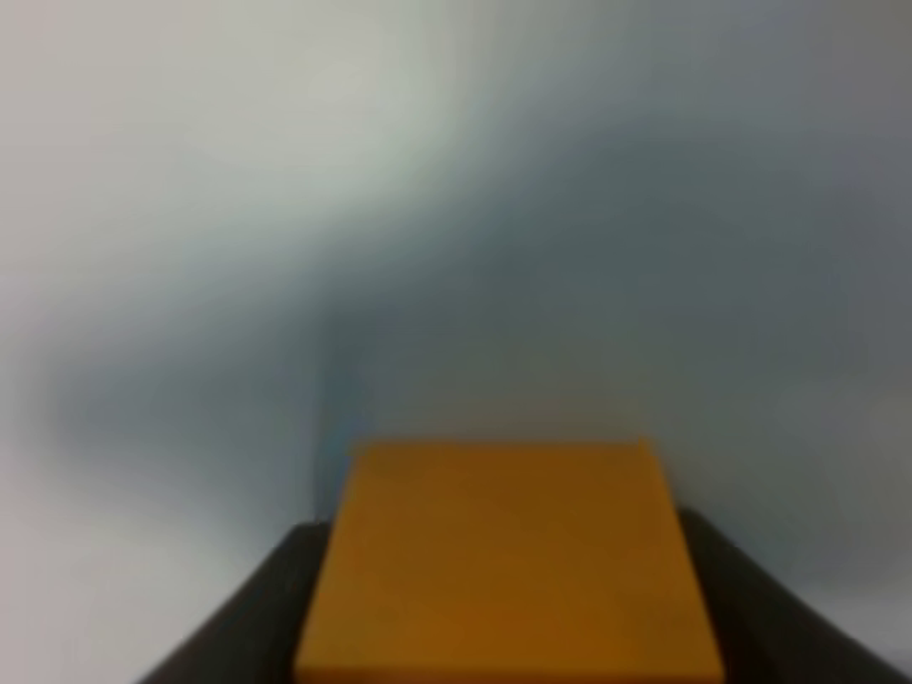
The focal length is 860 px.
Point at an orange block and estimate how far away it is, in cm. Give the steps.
Location: (523, 563)
Endpoints: (325, 563), (688, 563)
Apparent span = 688 - 325 = 363 px
Physical span: about 4.1 cm
Distance = focal length * physical span / apparent span = 860 * 4.1 / 363 = 9.7 cm
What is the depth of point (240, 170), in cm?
10.5
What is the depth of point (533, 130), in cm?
10.0
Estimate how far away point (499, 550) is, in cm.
9.7
